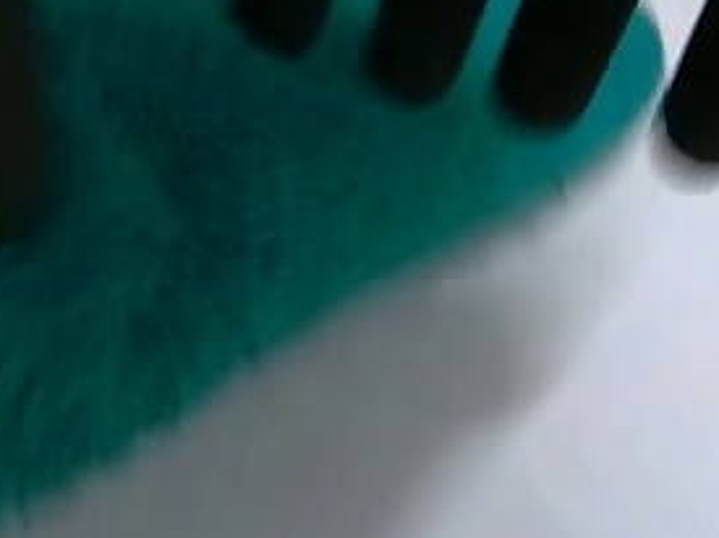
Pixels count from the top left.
For this image, is the camera closer to the spot at pixel (x=288, y=534) or not, when compared with the spot at pixel (x=503, y=416)? Return a boolean.
=> True
Depth difference? the spot at pixel (x=518, y=364) vs. the spot at pixel (x=16, y=494).
=> 6.7cm
Judging from the image, how far is the spot at pixel (x=618, y=453) from the spot at pixel (x=288, y=534)?
=> 7.7cm
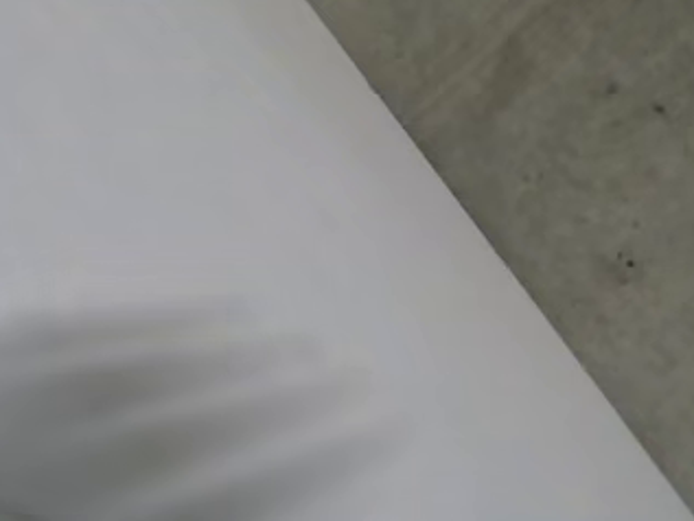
For this image, is the camera closer to the spot at pixel (x=546, y=169) or not, when compared with the spot at pixel (x=47, y=456)? Return a boolean.
=> False
Depth difference? the spot at pixel (x=473, y=460) vs. the spot at pixel (x=16, y=368).
=> 17.2cm
Judging from the image, how far is the spot at pixel (x=33, y=412) from the spot at pixel (x=47, y=456)?
=> 1.4cm
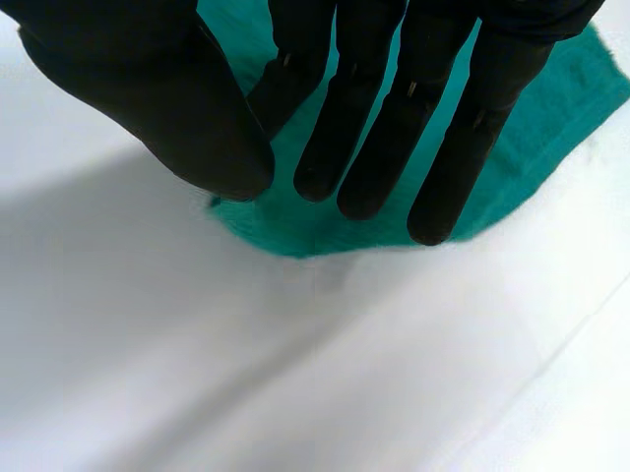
For this image, is the camera closer to the spot at pixel (x=359, y=204) or not, when compared with the spot at pixel (x=358, y=308)? Return a boolean.
=> True
Judging from the image, how far is the spot at pixel (x=359, y=204) from the spot at pixel (x=70, y=165)?
=> 12.0cm
